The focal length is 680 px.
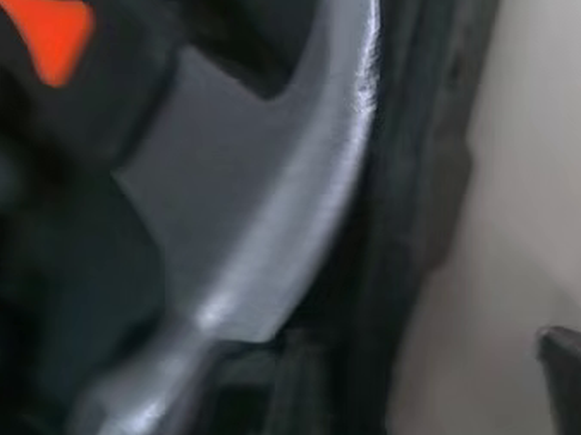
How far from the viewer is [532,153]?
10.2cm

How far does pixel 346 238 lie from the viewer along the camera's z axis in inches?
3.46

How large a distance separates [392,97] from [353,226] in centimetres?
1.7

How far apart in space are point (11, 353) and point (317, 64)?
7.9 cm

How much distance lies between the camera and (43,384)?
0.413 feet

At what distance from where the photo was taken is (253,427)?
68 mm

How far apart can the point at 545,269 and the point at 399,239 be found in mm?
31

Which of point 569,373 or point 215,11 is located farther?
point 215,11

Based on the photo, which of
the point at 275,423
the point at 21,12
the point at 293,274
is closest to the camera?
the point at 275,423

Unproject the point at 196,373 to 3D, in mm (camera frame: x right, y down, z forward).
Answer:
(-13, 22, 96)

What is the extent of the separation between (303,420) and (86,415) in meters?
0.043

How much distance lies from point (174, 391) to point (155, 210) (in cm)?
2.6

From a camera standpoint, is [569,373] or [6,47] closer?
[569,373]

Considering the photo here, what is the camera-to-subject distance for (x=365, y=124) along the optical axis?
0.084 meters

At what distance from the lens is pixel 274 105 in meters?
0.091

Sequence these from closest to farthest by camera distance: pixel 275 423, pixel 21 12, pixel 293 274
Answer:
pixel 275 423 < pixel 293 274 < pixel 21 12

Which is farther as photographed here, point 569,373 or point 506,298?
point 506,298

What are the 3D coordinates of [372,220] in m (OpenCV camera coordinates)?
(0.010, 0.000, 0.086)

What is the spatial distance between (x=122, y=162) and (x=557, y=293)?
0.224 feet

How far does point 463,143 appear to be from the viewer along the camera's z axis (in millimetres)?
88

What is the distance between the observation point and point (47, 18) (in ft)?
0.353

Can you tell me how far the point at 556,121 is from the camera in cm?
10.0

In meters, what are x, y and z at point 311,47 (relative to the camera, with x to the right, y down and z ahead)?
(0.003, -0.021, 0.089)
